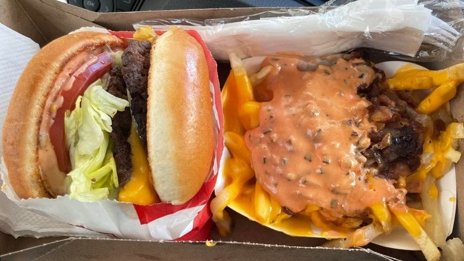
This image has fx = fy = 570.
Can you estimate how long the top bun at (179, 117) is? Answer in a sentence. The length of the top bun at (179, 117) is about 90 mm.
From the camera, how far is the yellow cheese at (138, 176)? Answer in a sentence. From where the picture was taken, the yellow cheese at (138, 176) is about 311 mm away.
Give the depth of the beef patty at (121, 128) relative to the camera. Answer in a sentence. In this image, the depth of the beef patty at (121, 128) is roughly 315 mm.
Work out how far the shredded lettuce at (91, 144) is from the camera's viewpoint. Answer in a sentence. The distance between the lens and the shredded lettuce at (91, 144) is 300 mm.
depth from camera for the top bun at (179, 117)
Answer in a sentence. From the viewpoint of this photo, the top bun at (179, 117) is 290 mm away.
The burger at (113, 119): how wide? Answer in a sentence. A gripper closing on the burger at (113, 119) needs an opening of about 110 mm.
